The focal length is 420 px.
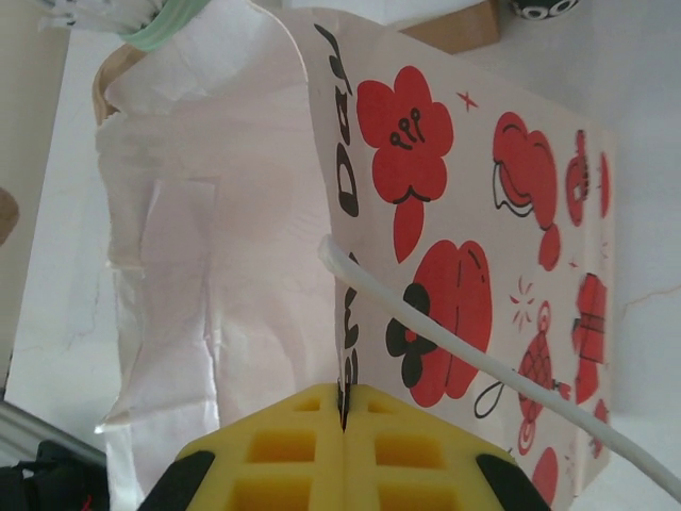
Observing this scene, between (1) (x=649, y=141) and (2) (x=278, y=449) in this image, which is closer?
(2) (x=278, y=449)

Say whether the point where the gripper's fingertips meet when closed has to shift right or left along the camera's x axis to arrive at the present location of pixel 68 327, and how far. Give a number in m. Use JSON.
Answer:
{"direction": "left", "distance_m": 0.409}

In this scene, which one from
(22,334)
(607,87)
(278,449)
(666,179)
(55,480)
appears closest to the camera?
(278,449)

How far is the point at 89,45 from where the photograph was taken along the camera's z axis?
68.6 centimetres

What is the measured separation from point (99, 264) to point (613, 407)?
63.6cm

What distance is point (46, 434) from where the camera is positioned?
2.034 feet

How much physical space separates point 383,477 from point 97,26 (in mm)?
427

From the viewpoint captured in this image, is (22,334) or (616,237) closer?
(616,237)

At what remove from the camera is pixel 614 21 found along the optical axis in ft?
1.094

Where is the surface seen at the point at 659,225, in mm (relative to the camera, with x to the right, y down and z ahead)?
(236, -22, 305)

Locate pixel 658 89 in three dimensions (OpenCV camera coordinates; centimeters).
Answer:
(24.3, -12.6, 31.5)

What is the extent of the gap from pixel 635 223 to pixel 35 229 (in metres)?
0.832

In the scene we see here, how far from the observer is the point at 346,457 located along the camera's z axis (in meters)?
0.062

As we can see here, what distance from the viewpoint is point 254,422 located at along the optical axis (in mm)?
72

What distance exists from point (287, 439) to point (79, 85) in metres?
0.811

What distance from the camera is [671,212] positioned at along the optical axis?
302 mm

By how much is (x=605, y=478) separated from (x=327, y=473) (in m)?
0.341

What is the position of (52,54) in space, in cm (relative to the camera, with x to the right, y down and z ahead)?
(-53.8, -37.8, 77.9)

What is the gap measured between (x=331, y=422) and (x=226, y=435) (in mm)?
18

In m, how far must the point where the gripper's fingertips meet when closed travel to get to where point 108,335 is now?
0.590

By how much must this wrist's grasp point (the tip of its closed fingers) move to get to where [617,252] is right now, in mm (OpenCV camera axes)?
(211, -36, 221)

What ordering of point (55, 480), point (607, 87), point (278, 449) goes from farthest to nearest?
point (55, 480) → point (607, 87) → point (278, 449)

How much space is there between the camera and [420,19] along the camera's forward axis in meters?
0.354

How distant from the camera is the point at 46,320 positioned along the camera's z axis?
0.655 metres

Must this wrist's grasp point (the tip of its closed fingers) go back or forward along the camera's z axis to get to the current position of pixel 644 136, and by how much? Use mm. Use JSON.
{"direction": "forward", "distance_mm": 221}

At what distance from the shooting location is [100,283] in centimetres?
60.2

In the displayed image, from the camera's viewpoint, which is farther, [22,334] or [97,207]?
[22,334]
